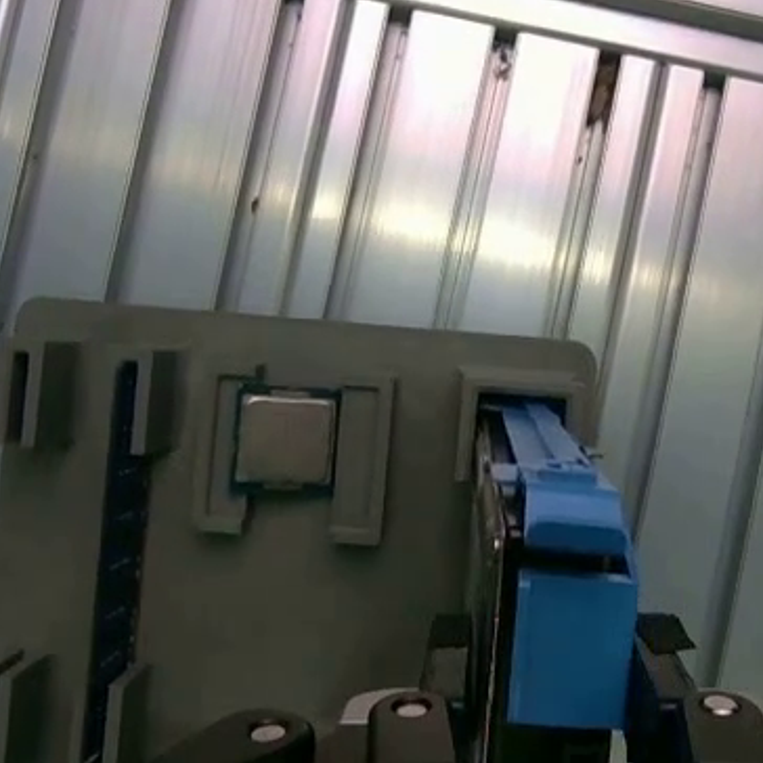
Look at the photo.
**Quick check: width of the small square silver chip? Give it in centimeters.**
3.2 cm

